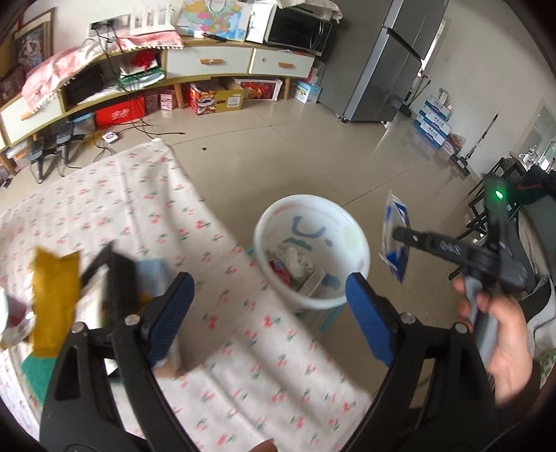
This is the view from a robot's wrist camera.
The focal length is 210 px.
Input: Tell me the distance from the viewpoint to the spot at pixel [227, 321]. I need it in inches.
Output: 8.2
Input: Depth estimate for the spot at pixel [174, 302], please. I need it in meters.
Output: 0.085
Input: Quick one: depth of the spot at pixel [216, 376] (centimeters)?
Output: 16.9
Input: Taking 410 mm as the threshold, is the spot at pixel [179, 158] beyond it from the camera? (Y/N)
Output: Y.
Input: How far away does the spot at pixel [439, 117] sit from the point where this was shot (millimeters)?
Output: 1814
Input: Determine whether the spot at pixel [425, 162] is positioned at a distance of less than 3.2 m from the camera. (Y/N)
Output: Y.
